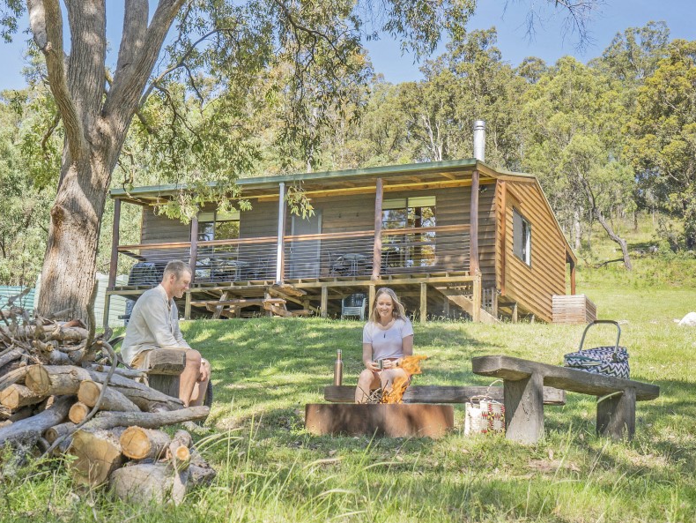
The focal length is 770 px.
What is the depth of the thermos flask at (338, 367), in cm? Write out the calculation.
Edges: (339, 349), (337, 386)
True span: about 33.9 cm
Apparent span = sqrt((339 - 337)^2 + (386 - 349)^2) = 37 px
Distance = focal length * true span / apparent span = 770 * 33.9 / 37 = 705.5 cm
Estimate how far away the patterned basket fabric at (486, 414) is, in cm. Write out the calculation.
Edges: (464, 416), (504, 416)
True span: about 29.0 cm
Apparent span = 504 - 464 = 40 px
Distance = focal length * true span / apparent span = 770 * 29.0 / 40 = 558.2 cm
